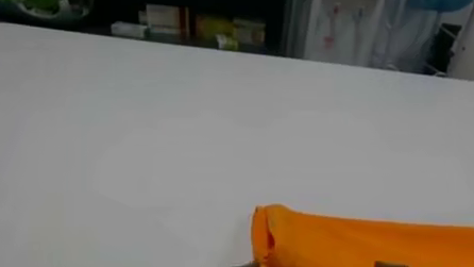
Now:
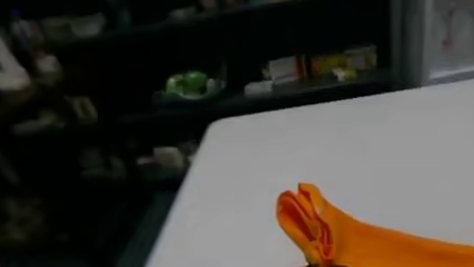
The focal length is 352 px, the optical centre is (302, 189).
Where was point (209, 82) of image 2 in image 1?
[63, 2]
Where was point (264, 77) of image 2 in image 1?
[139, 21]
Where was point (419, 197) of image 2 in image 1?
[174, 146]
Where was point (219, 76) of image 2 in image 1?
[83, 1]
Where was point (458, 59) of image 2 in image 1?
[337, 59]
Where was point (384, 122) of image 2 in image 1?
[191, 73]
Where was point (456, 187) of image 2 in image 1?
[219, 145]
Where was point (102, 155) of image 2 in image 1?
out of view
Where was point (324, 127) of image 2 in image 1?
[124, 61]
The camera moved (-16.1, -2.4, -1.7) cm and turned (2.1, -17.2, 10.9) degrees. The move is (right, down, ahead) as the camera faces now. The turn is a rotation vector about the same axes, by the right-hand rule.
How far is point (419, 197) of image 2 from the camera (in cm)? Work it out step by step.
Match in image 1: (174, 146)
Lens distortion: small
Corrected for the turn = (174, 146) rotated by (-2.1, 17.2, -10.9) degrees = (280, 175)
Disparity in x = 280 - 419 = -139 px
Pixels from centre = 280 - 302 = -22 px
Depth = (focal length * move right - pixels from centre * move ahead) / disparity = (352 * (-16.1) - (-22) * (-1.7)) / (-139) = (-5667.2 - 37.4) / (-139) = -5704.6 / (-139) = 41.0 cm
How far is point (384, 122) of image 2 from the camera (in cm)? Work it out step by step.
Match in image 1: (191, 73)
Lens distortion: small
Corrected for the turn = (191, 73) rotated by (-2.1, 17.2, -10.9) degrees = (283, 105)
Disparity in x = 283 - 384 = -101 px
Pixels from centre = 283 - 302 = -19 px
Depth = (focal length * move right - pixels from centre * move ahead) / disparity = (352 * (-16.1) - (-19) * (-1.7)) / (-101) = (-5667.2 - 32.3) / (-101) = -5699.5 / (-101) = 56.4 cm
